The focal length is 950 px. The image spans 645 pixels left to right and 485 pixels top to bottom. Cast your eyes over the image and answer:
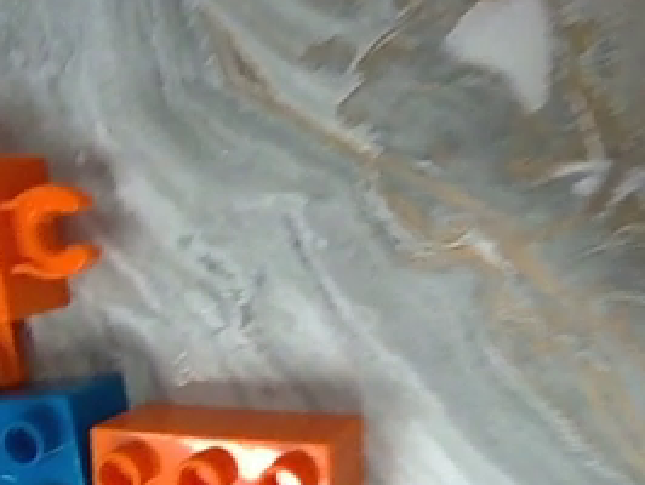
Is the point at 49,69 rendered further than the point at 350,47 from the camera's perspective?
Yes

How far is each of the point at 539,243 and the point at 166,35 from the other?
3.27 inches

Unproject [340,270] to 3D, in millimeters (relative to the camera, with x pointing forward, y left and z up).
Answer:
(185, -4, -6)

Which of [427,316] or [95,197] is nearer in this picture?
[427,316]

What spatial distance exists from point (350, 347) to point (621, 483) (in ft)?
0.191

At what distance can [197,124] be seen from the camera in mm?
193

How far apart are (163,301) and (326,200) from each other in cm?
4.1

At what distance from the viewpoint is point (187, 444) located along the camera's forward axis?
0.583ft

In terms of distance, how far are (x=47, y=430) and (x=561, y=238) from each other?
0.102m

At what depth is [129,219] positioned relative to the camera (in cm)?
20.0

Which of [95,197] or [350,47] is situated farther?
[95,197]

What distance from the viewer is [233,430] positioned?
0.181 m

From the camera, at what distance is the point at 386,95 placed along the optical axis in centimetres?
17.9

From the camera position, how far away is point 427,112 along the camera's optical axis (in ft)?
0.577

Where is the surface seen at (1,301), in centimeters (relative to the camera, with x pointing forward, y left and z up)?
(18.9, 5.9, -1.2)

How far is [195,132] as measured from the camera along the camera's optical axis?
19.3 centimetres

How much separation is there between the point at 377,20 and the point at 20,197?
0.075 m

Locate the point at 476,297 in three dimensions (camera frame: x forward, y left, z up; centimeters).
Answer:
(17.6, -2.9, -1.0)

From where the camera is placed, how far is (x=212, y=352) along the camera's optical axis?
0.643 ft

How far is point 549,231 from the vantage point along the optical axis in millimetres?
170

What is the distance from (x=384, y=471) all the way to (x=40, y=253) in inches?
3.08
